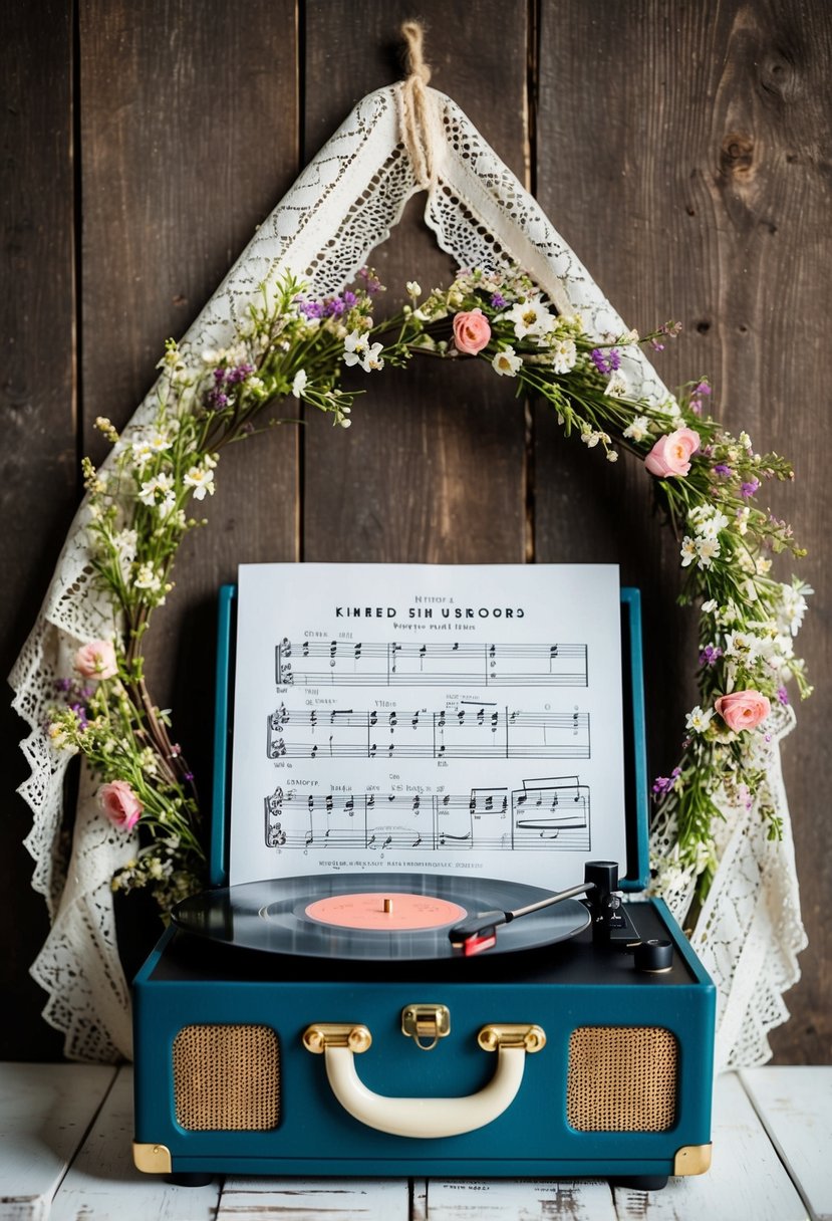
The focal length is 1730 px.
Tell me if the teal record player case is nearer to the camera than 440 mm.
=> no
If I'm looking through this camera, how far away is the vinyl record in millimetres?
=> 1046 mm
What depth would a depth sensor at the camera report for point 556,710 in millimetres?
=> 1169 mm
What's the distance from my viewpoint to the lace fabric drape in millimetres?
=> 1174 mm
